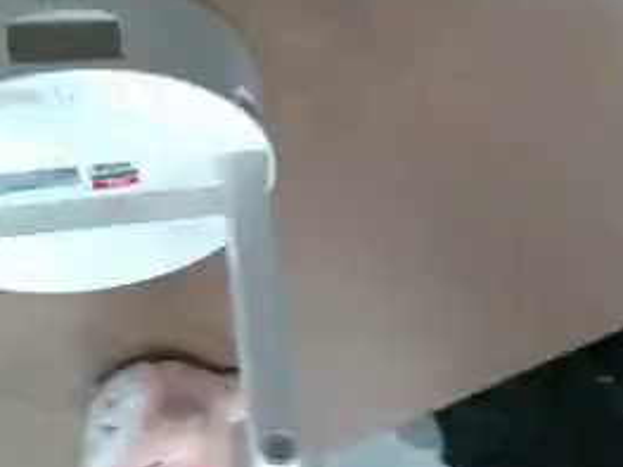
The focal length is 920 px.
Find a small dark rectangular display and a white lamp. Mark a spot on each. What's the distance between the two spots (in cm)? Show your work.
Small dark rectangular display: pixel (84, 39), depth: about 23.3 cm
White lamp: pixel (72, 145), depth: about 25.4 cm
Gap across the image: about 2.7 cm
Depth gap = 25.4 - 23.3 = 2.1 cm
Straight-line distance = sqrt(gap across the image^2 + depth gap^2) = sqrt(2.7^2 + 2.1^2) = 3.4 cm
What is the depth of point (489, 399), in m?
0.845
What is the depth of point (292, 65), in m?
0.299
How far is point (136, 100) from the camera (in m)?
0.242
